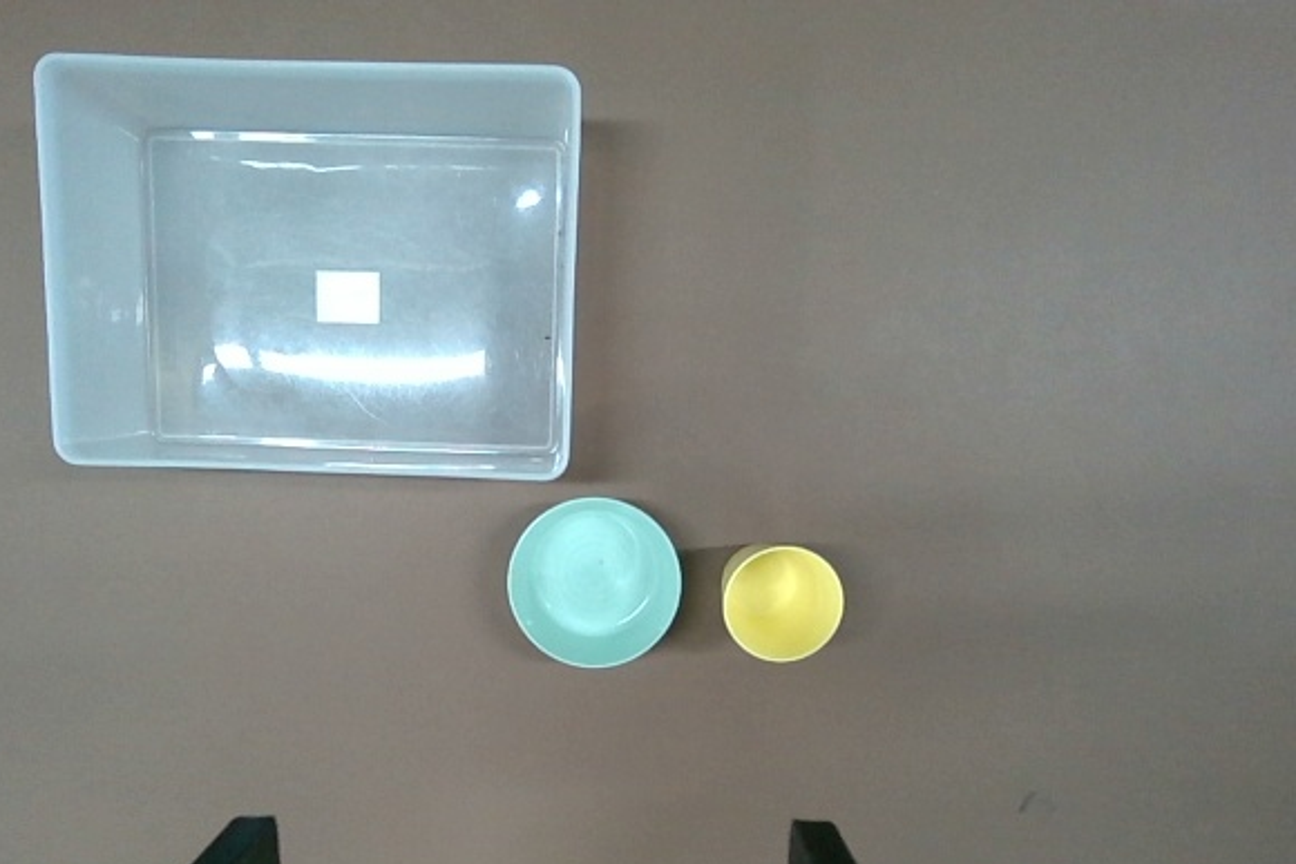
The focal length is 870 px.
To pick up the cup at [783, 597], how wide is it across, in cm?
Approx. 7.7 centimeters

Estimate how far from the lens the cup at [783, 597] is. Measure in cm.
Approx. 59.2 centimeters

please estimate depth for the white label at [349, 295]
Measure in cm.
Approx. 61.2 centimeters

